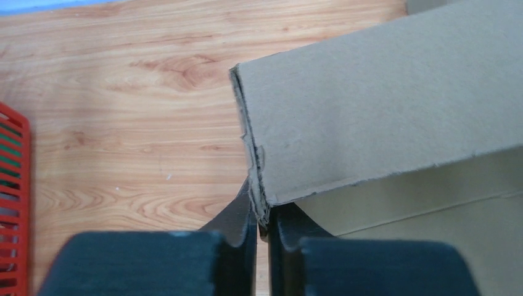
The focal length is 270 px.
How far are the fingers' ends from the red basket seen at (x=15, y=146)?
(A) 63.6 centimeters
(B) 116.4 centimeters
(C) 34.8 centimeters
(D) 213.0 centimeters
C
